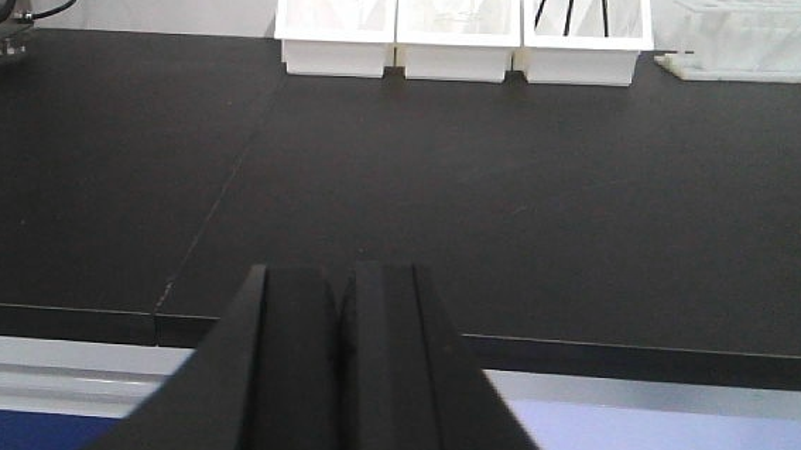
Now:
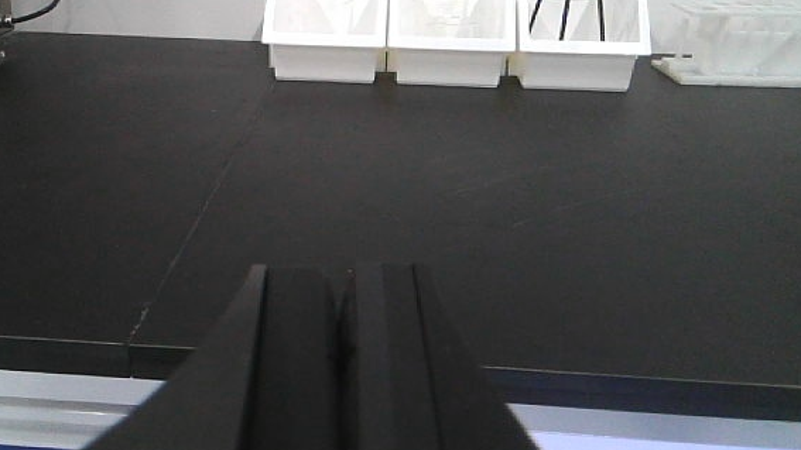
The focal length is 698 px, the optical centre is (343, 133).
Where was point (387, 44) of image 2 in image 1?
[396, 40]
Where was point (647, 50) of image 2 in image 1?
[650, 46]
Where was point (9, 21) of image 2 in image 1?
[29, 17]
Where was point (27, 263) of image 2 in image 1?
[57, 241]
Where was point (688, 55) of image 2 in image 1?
[690, 51]
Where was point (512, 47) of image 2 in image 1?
[517, 42]
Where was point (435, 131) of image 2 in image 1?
[443, 123]
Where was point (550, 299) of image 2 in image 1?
[551, 277]
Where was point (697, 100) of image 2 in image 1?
[698, 95]
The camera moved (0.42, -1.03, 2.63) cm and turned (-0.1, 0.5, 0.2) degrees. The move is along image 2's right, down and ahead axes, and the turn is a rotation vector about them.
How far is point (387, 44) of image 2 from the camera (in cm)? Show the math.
In image 1: (396, 40)
Lens distortion: small
With the camera's turn undone = (396, 40) rotated by (0.1, -0.5, -0.2) degrees = (390, 39)
Shift in y = 39 − 44 = -5 px, too small to triangulate
Estimated depth ≈ 85.9 cm
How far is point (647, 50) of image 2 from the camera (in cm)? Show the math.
In image 1: (650, 46)
Lens distortion: small
With the camera's turn undone = (650, 46) rotated by (0.1, -0.5, -0.2) degrees = (643, 44)
Shift in y = 44 − 50 = -6 px, too small to triangulate
Estimated depth ≈ 83.8 cm
